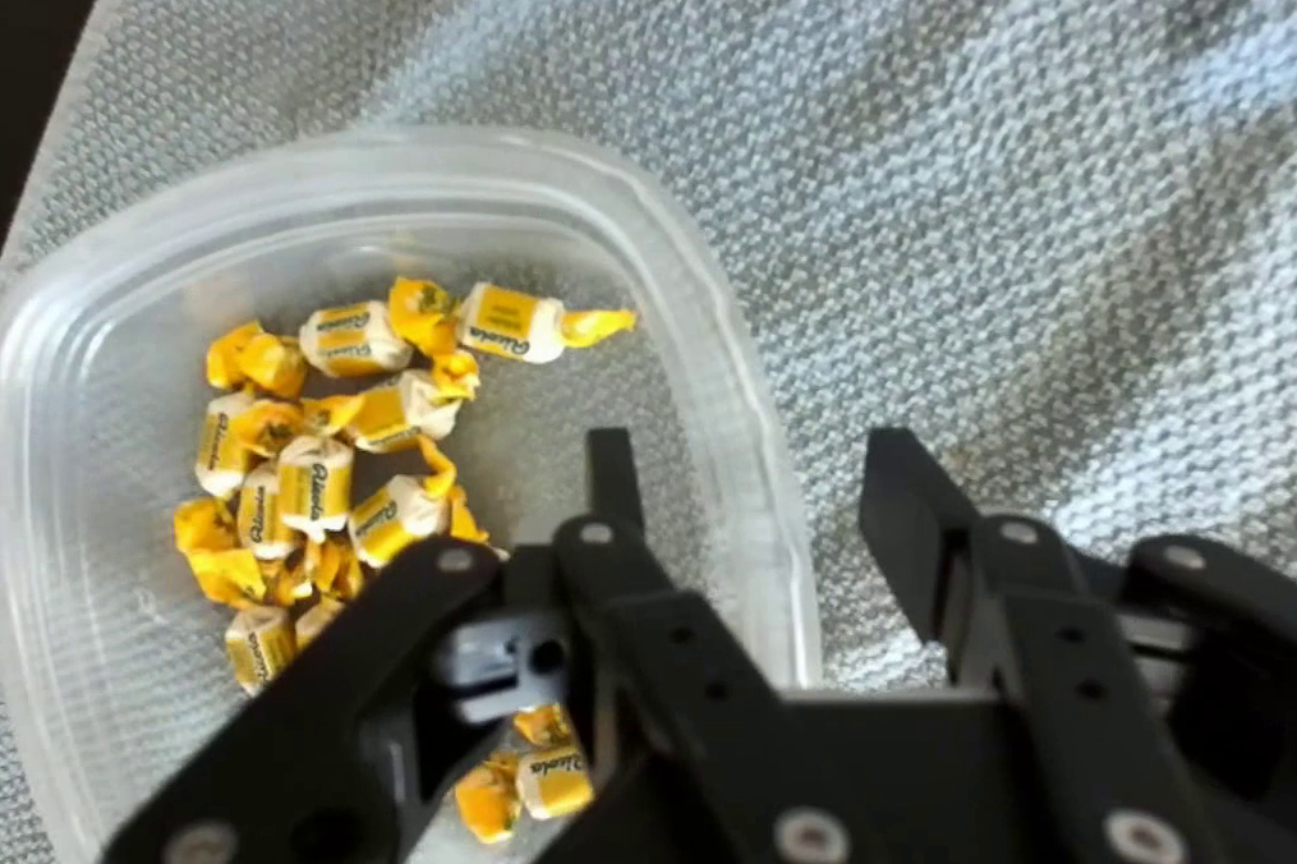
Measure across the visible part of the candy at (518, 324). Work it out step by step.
Actual size: about 3.2 cm
Edges: (457, 312), (600, 340)
Apparent size = sqrt((600 - 457)^2 + (340 - 312)^2) = 146 px
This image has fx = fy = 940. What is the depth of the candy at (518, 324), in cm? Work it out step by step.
Distance from the camera = focal length * actual size / apparent size = 940 * 3.2 / 146 = 20.6 cm
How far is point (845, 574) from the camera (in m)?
0.203
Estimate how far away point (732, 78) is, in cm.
20.2
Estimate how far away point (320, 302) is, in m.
0.223
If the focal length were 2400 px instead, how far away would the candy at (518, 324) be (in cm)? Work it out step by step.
Distance from the camera = focal length * actual size / apparent size = 2400 * 3.2 / 146 = 52.6 cm
